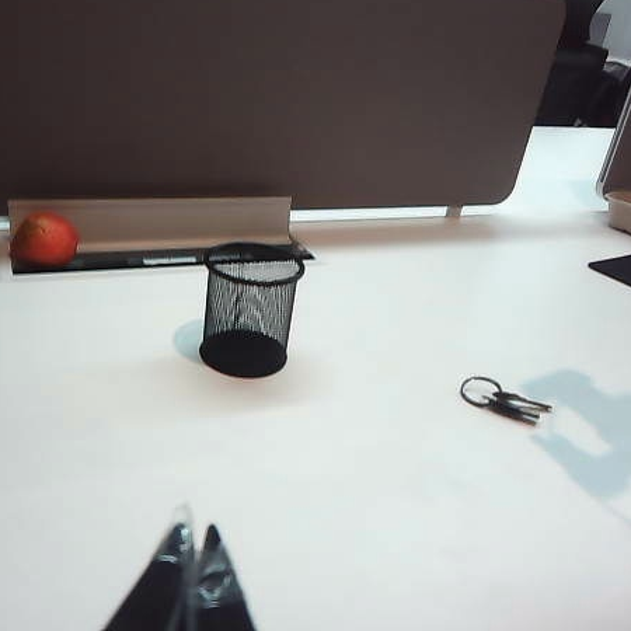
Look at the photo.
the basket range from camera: 54.7 cm
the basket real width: 7.9 cm
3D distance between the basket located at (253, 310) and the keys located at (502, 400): 23.9 cm
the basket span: 12.4 cm
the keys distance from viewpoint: 57.2 cm
